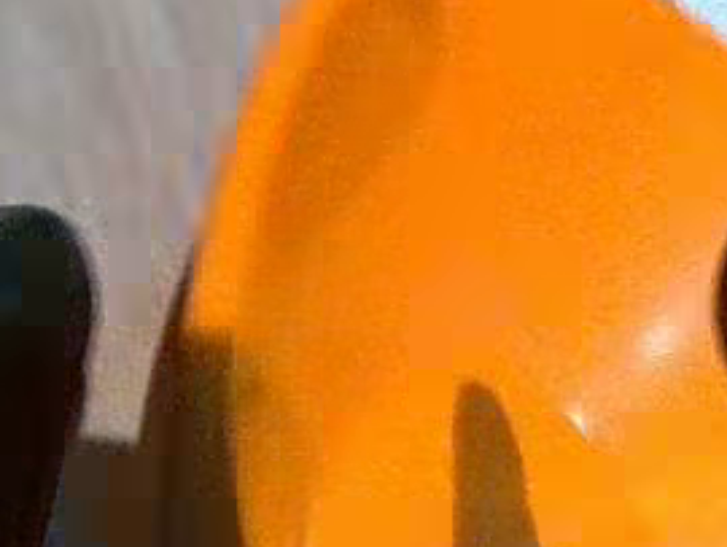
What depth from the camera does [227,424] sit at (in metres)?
0.092

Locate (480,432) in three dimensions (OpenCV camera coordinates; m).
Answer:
(0.019, 0.026, 0.184)

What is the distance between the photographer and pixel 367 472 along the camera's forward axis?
0.552ft

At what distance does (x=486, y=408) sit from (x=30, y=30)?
3.74 inches

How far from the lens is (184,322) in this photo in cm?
9.7

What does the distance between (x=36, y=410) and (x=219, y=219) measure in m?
0.024

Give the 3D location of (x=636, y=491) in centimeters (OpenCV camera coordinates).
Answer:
(4.8, 3.8, 19.8)

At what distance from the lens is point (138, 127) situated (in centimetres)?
16.9

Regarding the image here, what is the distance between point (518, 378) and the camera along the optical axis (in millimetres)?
189

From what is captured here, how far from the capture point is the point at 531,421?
19.0cm

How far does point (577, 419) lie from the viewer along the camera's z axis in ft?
0.642

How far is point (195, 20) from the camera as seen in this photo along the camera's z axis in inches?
7.35

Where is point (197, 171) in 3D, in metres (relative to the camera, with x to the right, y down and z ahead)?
(-0.027, -0.017, 0.175)

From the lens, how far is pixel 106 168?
0.531 feet
